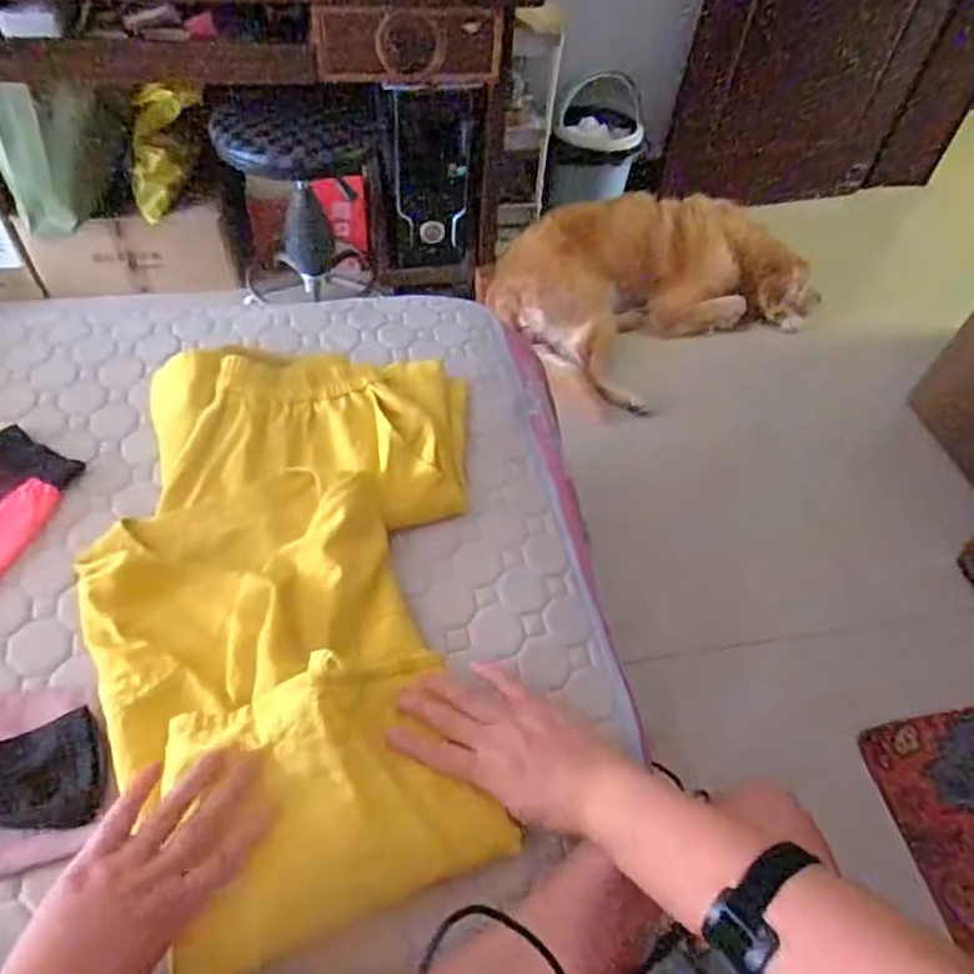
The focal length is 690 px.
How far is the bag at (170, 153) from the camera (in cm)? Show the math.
Edges: (164, 83), (157, 223)
Real size ≈ 30.8 cm
Apparent size = √((164 - 157)² + (223 - 83)²) = 140 px
Distance from the camera = focal length × real size / apparent size = 690 × 30.8 / 140 = 151.8 cm
